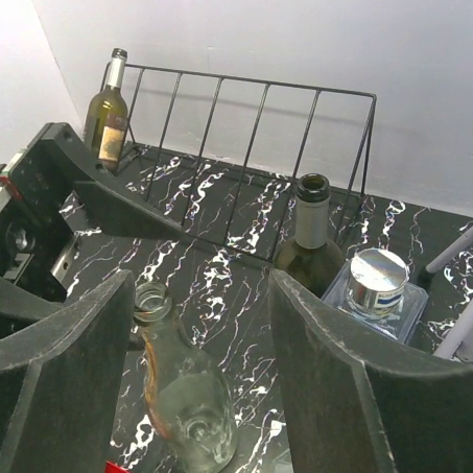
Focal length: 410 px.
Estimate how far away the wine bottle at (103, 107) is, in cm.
76.6
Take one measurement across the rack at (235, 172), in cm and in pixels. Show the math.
Actual span: about 30.6 cm
Edge pixels: (231, 249), (251, 78)
Apparent span = sqrt((251 - 231)^2 + (249 - 78)^2) = 172 px
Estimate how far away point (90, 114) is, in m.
0.765
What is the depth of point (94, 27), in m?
0.823
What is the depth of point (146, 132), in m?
0.945
